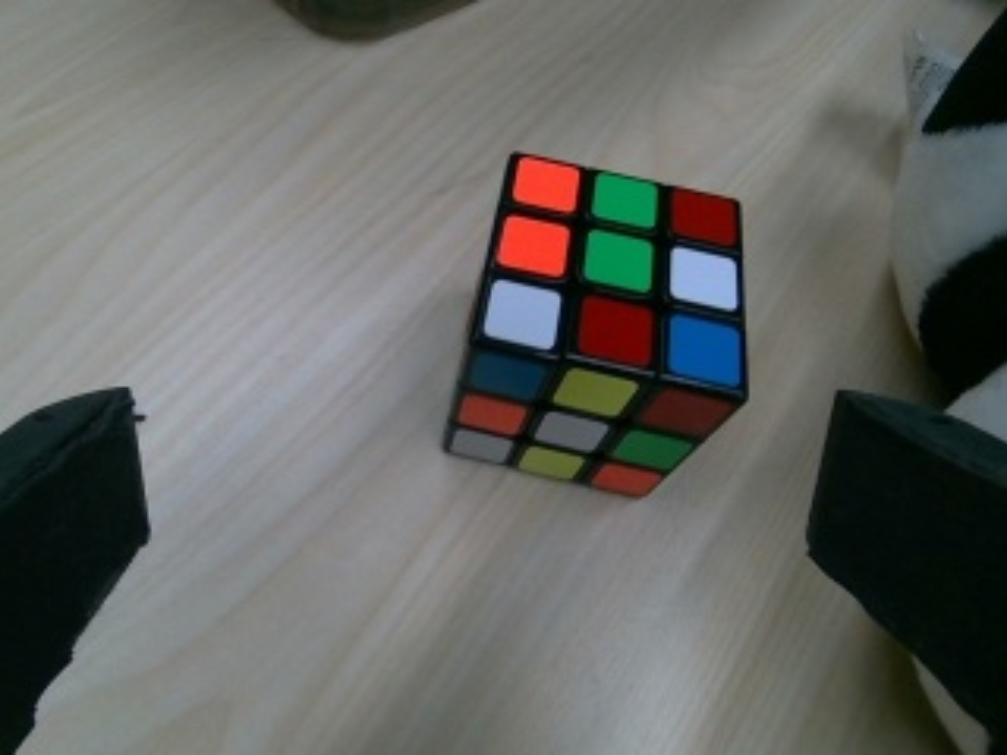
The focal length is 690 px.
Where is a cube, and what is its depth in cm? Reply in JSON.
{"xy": [602, 325], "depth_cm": 14.0}
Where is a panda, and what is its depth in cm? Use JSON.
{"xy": [999, 268], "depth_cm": 15.4}
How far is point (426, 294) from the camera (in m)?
0.212
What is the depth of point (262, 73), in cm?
25.7
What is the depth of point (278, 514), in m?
0.175
